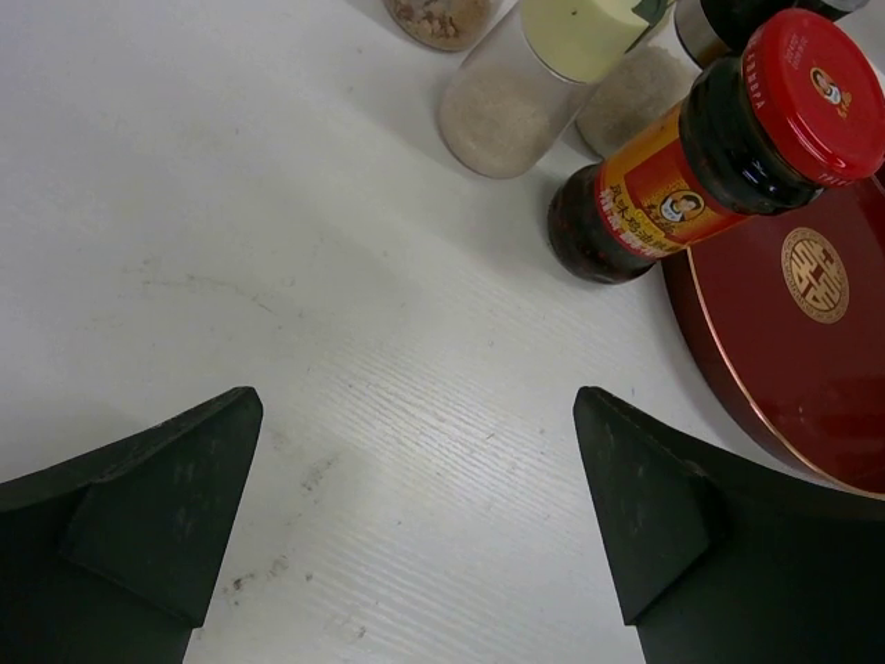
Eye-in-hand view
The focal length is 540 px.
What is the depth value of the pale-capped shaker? Around 228 mm
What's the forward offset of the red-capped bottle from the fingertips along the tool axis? Around 101 mm
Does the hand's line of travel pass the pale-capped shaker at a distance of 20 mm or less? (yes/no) No
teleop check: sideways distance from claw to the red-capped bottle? Right 105 mm
